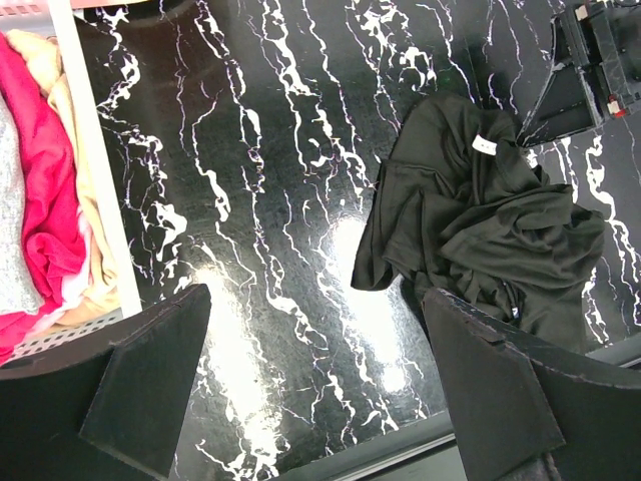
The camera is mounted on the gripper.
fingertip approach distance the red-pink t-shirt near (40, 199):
11.2 cm.
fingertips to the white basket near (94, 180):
21.7 cm.
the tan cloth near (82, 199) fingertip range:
22.1 cm.
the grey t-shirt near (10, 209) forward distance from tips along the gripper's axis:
9.8 cm.
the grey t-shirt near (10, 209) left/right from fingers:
Left 20.4 cm.
